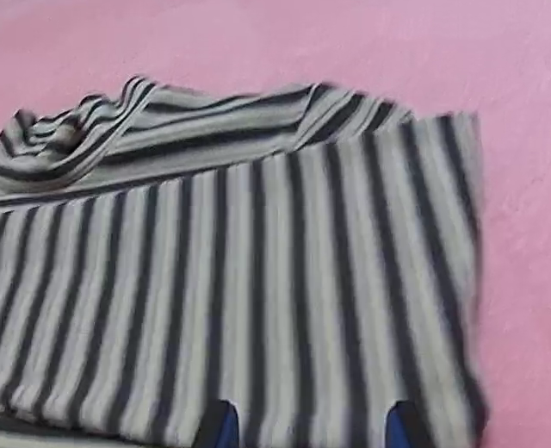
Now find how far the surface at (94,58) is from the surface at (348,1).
Around 24.7 centimetres.

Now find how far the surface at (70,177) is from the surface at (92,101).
Around 9.0 centimetres.

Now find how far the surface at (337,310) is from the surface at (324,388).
Around 3.4 centimetres.

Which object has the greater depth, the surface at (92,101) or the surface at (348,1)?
The surface at (348,1).

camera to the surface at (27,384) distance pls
Around 20.8 centimetres.

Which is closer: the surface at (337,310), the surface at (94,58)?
The surface at (337,310).

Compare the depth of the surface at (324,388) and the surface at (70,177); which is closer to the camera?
The surface at (324,388).

